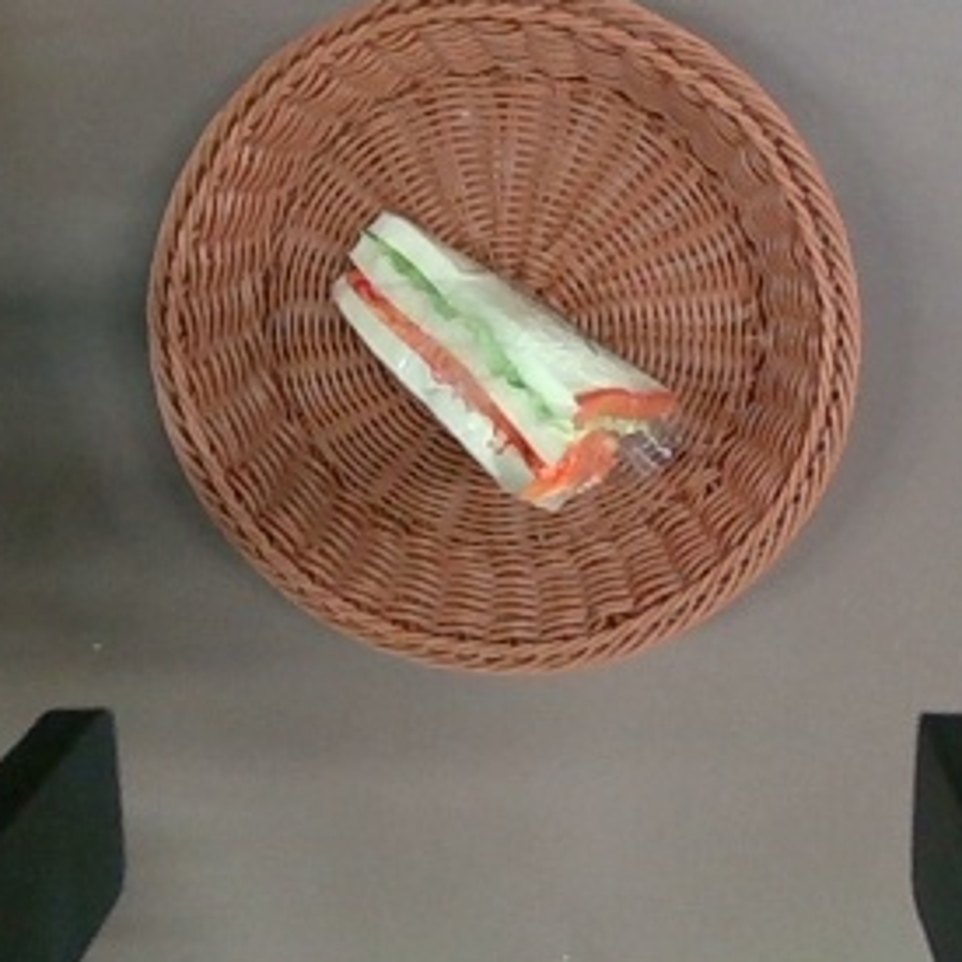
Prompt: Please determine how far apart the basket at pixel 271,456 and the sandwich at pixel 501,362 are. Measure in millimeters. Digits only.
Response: 145

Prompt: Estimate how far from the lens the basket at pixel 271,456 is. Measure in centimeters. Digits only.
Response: 59.6

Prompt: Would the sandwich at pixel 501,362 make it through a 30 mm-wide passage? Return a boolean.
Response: false

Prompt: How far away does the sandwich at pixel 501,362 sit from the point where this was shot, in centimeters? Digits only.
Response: 51.3

